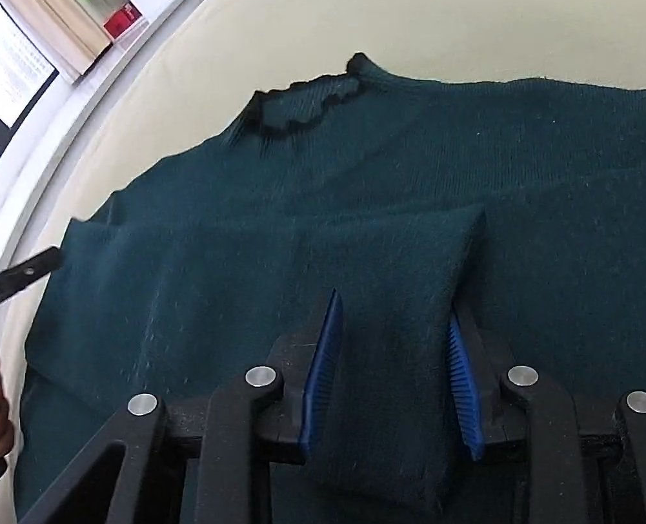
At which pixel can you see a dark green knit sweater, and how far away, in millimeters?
[561, 197], 112 millimeters

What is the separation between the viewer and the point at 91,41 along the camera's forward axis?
194.5 centimetres

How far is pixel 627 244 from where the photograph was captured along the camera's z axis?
0.093 m

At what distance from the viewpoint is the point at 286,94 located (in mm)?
228

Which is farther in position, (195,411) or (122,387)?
(122,387)

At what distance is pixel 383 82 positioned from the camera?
188 mm

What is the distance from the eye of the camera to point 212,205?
0.702 feet

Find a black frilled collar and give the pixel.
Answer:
(303,108)

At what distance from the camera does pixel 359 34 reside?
0.737 ft

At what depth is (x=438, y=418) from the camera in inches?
3.99

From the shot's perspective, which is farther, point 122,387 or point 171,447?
point 122,387

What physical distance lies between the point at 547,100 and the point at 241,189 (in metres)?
0.154

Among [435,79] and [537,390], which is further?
[435,79]

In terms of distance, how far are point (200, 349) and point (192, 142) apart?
6.64 inches

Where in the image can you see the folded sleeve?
(400,300)

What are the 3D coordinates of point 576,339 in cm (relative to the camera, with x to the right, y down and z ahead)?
(6.8, 2.4, 9.3)

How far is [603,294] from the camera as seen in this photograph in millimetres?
93

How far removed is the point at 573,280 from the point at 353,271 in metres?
0.073

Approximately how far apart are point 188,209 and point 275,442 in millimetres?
184

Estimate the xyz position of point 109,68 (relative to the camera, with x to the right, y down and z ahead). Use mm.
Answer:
(-998, -802, 1453)
